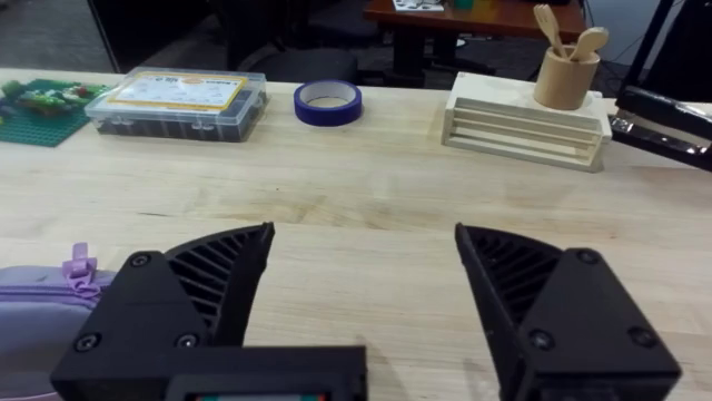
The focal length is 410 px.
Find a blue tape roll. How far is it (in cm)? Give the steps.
Location: (337, 116)
Edge pixels: (295, 103), (361, 103)
Size in pixels = 361 - 295 = 66 px
True size ≈ 8.9 cm
Depth = focal length · true size / size in pixels = 410 · 8.9 / 66 = 55.3 cm
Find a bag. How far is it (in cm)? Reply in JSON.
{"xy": [72, 287], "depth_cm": 23.4}
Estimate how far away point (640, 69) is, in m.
1.694
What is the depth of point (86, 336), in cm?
11.1
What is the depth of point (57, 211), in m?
0.415
